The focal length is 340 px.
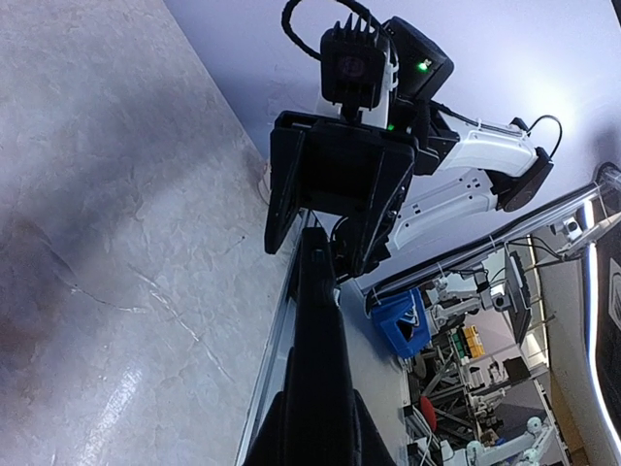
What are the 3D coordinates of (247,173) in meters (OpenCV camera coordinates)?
(-0.105, -0.100, 0.556)

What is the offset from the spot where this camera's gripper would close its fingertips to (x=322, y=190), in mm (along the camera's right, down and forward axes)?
(6, -80, 138)

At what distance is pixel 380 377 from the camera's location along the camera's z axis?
0.711m

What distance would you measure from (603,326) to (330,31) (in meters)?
5.132

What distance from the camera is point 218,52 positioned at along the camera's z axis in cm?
61.9

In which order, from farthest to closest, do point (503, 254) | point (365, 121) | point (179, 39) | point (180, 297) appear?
point (503, 254) > point (179, 39) > point (180, 297) > point (365, 121)

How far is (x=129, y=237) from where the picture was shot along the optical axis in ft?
0.884

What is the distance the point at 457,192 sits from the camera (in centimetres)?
55.5

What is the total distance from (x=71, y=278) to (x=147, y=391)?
100 mm

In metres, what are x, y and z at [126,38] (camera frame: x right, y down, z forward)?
(-0.252, -0.265, 0.367)

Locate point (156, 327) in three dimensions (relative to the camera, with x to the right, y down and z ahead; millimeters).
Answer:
(-127, 77, 255)

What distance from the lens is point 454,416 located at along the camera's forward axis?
298.2 centimetres

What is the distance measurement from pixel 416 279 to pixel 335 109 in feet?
2.201

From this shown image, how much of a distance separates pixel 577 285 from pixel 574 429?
2.392 metres

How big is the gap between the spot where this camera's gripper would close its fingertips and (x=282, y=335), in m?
0.351

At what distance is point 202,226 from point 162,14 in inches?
17.08

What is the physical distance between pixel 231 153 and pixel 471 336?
387.9cm

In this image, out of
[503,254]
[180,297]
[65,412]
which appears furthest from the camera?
[503,254]

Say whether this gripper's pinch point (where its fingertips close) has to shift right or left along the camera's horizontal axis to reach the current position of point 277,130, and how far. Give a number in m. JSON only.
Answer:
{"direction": "left", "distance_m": 0.023}

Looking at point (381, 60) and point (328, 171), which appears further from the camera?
point (328, 171)

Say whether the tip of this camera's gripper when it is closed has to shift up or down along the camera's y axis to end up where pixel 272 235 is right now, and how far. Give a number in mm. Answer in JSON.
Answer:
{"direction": "up", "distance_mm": 50}

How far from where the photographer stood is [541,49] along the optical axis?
53.1 centimetres

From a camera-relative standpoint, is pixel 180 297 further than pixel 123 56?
No

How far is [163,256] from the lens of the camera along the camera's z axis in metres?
0.299

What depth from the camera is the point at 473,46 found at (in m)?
0.559

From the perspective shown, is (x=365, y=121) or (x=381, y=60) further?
(x=365, y=121)

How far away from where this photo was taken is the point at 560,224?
2.319 ft
